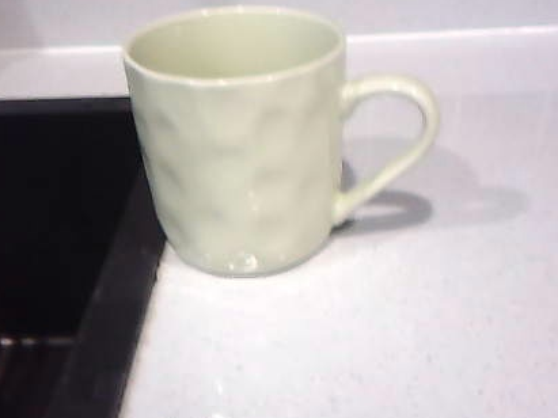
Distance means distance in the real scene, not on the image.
distance the spot at (205,4) to the spot at (137,11) - 5.7 cm
closer to viewer the cream dimpled mug seen at (240,143) vs the spot at (205,4) - the cream dimpled mug seen at (240,143)
the spot at (83,95) vs the spot at (543,128) closest - the spot at (543,128)
depth at the spot at (159,386) - 22.2 cm
depth to the spot at (37,269) - 47.3 cm
sensor-to-spot at (383,46) distance - 50.1 cm
